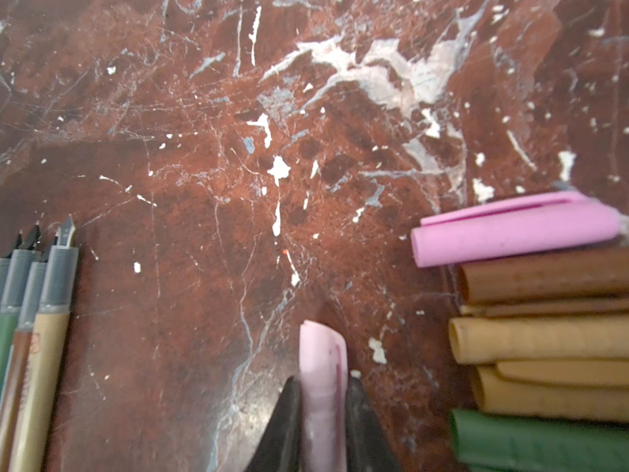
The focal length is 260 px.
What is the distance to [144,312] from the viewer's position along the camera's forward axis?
0.126 m

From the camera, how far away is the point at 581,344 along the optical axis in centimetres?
7.3

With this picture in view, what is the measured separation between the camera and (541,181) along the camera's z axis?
9.3 centimetres

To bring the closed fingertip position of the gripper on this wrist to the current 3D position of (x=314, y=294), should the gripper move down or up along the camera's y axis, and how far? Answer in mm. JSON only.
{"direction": "up", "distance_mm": 29}

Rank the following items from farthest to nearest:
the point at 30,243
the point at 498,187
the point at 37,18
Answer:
the point at 37,18
the point at 30,243
the point at 498,187

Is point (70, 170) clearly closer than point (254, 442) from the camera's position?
No

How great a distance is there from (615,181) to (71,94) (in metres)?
0.269

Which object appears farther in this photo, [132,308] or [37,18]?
[37,18]

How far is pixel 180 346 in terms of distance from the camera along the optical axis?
11.9 cm

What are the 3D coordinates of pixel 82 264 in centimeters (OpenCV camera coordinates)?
(-12.1, 1.4, 14.1)

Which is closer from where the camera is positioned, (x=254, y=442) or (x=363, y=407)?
(x=363, y=407)

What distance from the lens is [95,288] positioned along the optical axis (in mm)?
136

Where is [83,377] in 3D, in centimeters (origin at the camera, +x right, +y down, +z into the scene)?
(-11.1, 6.3, 12.9)

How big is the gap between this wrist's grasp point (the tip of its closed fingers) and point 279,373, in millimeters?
19

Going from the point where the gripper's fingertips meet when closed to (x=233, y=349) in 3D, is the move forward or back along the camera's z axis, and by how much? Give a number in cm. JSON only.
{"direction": "forward", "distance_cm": 1.8}

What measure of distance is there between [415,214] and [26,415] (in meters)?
0.190

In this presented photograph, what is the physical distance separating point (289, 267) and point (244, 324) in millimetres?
30

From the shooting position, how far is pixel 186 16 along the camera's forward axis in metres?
0.152

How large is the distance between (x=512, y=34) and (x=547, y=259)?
85 millimetres

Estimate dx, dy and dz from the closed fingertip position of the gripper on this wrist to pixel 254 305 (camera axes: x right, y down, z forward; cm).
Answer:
(-2.6, -2.4, 1.9)

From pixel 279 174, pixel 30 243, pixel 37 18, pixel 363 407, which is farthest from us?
pixel 37 18

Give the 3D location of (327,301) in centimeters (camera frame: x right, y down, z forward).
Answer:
(0.5, 2.4, 10.5)

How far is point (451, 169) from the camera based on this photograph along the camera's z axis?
4.00 inches

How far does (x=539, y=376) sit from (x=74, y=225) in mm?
210

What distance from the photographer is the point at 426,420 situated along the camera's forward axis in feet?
0.295

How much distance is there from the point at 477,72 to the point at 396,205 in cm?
5.9

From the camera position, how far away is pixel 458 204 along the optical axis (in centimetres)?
9.9
